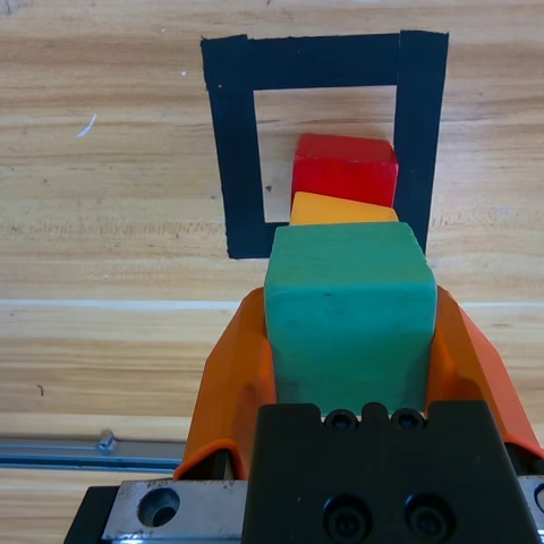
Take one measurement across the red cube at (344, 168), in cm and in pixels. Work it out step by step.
True size ~ 3.9 cm
Opposite edges: (293, 164), (397, 174)
Size in pixels = sqrt((397 - 293)**2 + (174 - 164)**2) = 104 px
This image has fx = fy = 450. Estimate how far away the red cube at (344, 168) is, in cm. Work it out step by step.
Depth = focal length * true size / size in pixels = 450 * 3.9 / 104 = 16.9 cm
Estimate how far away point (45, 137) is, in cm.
20.8
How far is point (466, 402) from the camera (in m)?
0.079
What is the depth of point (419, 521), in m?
0.064
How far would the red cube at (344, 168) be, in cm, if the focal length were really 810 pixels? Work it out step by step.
Depth = focal length * true size / size in pixels = 810 * 3.9 / 104 = 30.4 cm
